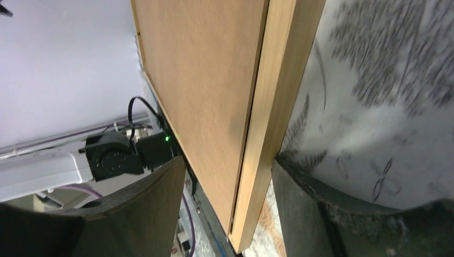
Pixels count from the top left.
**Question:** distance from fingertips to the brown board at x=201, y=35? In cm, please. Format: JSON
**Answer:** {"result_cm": 9.7}

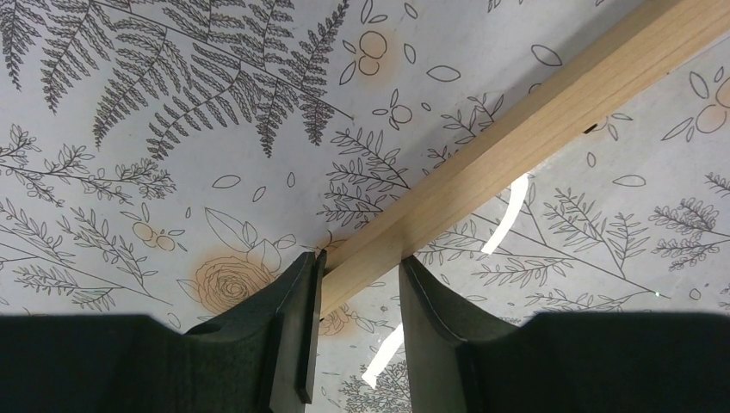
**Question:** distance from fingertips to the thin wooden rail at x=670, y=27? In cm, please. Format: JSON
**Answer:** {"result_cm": 11.9}

